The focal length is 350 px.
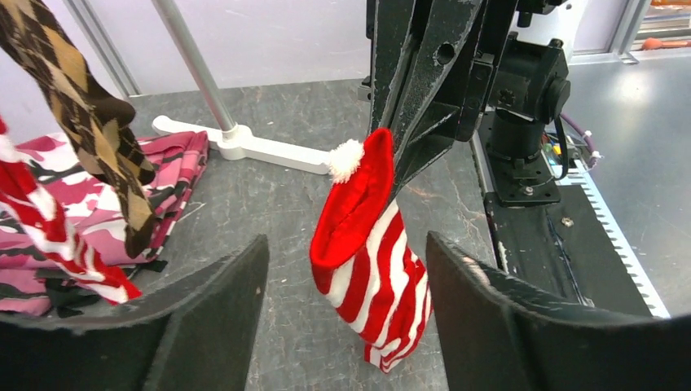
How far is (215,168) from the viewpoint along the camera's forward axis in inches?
21.44

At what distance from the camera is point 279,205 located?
1.537 feet

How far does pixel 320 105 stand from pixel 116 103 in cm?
36.9

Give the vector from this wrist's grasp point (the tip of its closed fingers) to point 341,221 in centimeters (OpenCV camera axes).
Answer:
(-0.2, -0.9, -0.9)

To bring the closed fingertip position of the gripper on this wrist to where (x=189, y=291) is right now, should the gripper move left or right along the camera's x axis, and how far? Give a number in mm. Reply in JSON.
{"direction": "left", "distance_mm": 38}

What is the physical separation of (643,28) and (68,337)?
2.940ft

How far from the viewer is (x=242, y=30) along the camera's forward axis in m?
0.692

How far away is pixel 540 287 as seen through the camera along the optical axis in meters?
0.339

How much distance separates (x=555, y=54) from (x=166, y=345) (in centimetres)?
41.3

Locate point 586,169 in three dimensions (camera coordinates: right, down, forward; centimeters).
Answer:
(30.0, -3.5, 44.5)

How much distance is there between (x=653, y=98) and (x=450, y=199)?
1.264 ft

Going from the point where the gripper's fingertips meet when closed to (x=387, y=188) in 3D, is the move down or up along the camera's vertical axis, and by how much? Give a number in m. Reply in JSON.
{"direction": "up", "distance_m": 0.022}

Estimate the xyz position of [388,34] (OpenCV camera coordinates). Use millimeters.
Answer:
(17, -76, 164)

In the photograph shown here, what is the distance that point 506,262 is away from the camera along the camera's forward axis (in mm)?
364

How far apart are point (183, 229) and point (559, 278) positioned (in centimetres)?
44.0

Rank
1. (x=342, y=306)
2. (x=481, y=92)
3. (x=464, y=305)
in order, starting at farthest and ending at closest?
(x=481, y=92) → (x=342, y=306) → (x=464, y=305)

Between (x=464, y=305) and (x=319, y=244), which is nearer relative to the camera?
(x=464, y=305)

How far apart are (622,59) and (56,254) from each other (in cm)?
83.3

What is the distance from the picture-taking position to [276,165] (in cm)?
53.1

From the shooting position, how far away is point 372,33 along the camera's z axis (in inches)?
7.27

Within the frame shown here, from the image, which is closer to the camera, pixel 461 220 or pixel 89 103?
pixel 89 103

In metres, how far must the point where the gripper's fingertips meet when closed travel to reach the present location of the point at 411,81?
0.079

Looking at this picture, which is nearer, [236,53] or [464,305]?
[464,305]

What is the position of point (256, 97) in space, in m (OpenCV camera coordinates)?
(-0.190, -0.199, 0.703)

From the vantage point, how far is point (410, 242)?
399 millimetres

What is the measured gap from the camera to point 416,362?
12.02 inches

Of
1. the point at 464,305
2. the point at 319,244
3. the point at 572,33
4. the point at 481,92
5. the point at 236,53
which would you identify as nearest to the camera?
the point at 464,305
